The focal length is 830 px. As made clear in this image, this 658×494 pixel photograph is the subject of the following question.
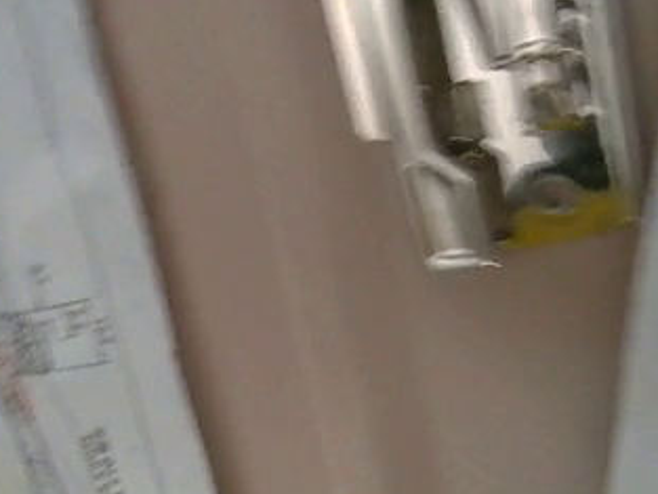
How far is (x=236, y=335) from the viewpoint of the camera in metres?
0.145

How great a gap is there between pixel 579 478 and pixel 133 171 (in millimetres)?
90

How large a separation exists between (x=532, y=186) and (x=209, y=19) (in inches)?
2.21

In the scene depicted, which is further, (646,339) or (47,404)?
(47,404)

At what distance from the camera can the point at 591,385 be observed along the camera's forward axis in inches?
4.99

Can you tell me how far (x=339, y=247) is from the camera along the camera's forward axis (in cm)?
13.5

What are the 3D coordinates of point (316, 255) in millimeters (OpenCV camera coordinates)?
(-2, 2, 136)

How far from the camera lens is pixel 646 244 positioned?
0.393 feet

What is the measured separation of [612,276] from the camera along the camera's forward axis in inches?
4.82

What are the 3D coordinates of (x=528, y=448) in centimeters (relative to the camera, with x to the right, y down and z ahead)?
(3.2, 3.2, 13.2)

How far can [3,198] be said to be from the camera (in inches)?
6.09

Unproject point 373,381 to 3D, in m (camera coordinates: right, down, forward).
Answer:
(0.007, 0.023, 0.138)

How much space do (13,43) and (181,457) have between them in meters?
0.082

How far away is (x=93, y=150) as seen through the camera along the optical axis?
146 mm

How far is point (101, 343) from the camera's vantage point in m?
0.155

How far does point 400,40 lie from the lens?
0.408 ft

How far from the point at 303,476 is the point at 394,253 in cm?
4.6

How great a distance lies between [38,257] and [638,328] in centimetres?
10.6

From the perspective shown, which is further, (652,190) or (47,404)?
(47,404)
